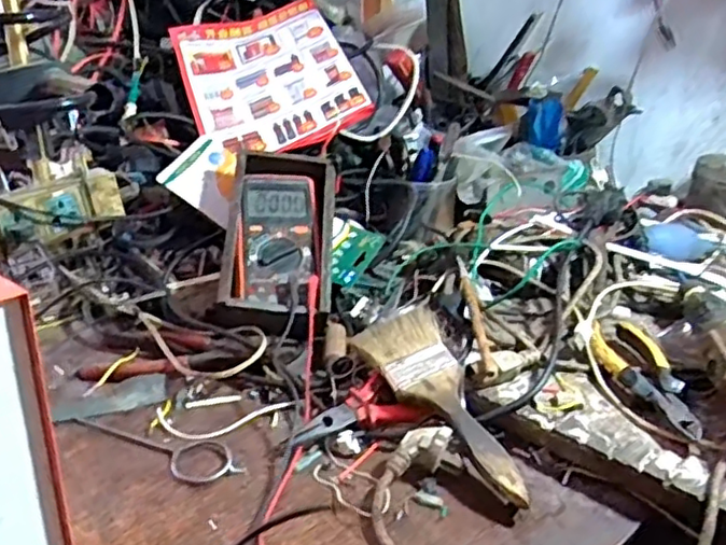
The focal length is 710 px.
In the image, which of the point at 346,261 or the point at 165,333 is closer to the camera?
the point at 165,333

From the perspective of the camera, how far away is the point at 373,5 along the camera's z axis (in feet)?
3.94

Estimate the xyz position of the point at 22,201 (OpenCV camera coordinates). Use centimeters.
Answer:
(-32.3, -6.7, 67.3)

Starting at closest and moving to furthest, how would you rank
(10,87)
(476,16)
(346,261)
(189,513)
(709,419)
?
1. (189,513)
2. (709,419)
3. (10,87)
4. (346,261)
5. (476,16)

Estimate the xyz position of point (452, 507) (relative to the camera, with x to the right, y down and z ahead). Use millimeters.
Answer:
(64, 168, 507)

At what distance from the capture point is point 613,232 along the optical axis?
0.82 metres

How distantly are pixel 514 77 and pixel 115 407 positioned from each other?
0.86 metres

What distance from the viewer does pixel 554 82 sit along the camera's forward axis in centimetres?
113.2

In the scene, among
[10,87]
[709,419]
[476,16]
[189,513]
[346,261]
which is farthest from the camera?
[476,16]

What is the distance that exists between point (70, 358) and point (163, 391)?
4.74 inches

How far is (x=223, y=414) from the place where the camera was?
61.2 centimetres

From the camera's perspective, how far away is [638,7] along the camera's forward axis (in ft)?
3.31

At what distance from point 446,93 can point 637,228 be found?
403mm

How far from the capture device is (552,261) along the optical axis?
2.466 feet

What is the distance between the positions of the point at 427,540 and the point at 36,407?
267 mm

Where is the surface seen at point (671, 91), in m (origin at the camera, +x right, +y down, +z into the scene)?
(0.492, -0.289, 1.133)

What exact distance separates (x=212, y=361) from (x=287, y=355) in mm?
68

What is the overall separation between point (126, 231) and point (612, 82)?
30.68 inches

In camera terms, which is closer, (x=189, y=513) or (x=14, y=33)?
(x=189, y=513)

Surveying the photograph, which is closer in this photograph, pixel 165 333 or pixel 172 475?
pixel 172 475

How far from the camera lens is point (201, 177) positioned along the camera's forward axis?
2.668 ft

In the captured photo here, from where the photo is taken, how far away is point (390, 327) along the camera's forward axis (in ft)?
2.03

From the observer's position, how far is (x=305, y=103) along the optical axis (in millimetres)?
912
